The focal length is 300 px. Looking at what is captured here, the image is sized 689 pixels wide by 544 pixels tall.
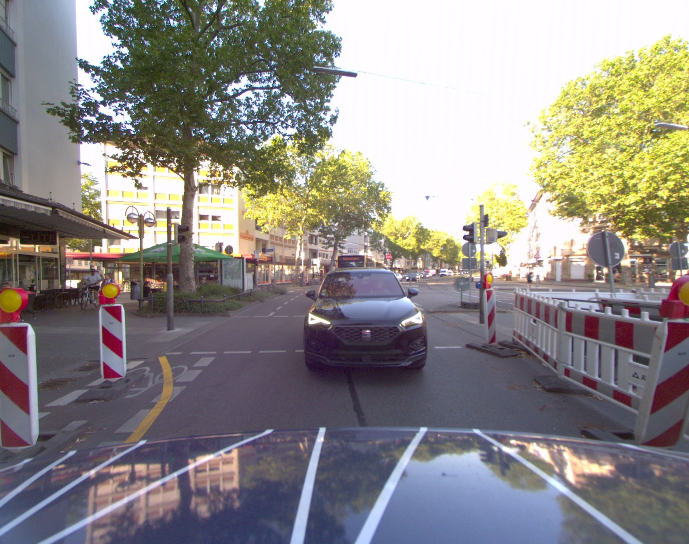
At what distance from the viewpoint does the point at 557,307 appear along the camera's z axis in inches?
238

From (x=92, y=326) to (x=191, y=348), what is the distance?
300 cm

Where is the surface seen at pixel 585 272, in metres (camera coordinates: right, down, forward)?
(32.17, 0.11, 42.93)

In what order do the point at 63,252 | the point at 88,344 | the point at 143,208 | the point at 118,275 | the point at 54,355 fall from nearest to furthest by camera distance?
the point at 88,344 → the point at 54,355 → the point at 63,252 → the point at 143,208 → the point at 118,275

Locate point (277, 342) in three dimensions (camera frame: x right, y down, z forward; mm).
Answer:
(-1672, 1727, 7122)

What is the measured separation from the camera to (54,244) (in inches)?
460

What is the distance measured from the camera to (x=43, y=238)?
11521 millimetres

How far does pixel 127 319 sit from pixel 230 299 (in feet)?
12.0

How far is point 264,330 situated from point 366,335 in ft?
18.0

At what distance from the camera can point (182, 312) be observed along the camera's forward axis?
10.4 m

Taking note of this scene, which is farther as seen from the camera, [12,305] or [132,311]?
[132,311]

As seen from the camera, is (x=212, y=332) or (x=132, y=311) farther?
(x=132, y=311)

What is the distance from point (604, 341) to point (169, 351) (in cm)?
730

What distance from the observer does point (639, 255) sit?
40.8 m

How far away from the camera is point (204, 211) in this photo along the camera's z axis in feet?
101

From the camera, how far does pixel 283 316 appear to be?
11131 mm

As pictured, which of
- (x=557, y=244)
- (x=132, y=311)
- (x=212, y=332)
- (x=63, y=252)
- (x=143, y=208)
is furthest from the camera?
(x=557, y=244)

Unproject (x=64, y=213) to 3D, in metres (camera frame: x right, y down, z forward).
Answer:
(-9.02, -1.88, 8.96)

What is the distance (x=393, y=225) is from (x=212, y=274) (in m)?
52.5

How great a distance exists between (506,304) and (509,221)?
2083 inches

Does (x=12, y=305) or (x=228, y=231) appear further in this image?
(x=228, y=231)

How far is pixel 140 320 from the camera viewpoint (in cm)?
1009

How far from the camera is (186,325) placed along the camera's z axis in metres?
9.23
